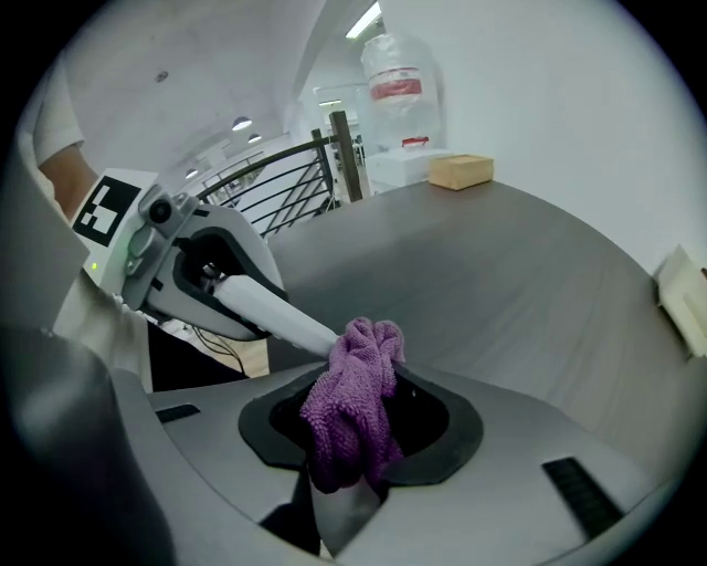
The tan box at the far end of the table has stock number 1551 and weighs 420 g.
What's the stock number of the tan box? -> The tan box's stock number is 1551.
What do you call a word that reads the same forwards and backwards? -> A palindrome
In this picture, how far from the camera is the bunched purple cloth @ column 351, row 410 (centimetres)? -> 5.7
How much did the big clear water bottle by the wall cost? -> The photo doesn't show a price, so I can't tell what it cost.
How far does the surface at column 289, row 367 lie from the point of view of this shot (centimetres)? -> 17.3
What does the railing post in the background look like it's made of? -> The post looks like it's made of wood.
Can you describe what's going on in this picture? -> A gripper in the foreground is holding a purple cloth against a white, rod-like object, which a second gripper device holds at the left. Behind them is a dark grey tabletop with a small tan box near its far edge and a large clear bottle beyond it. A railing and hanging lamps are visible in the background, and someone's arm shows at the left.
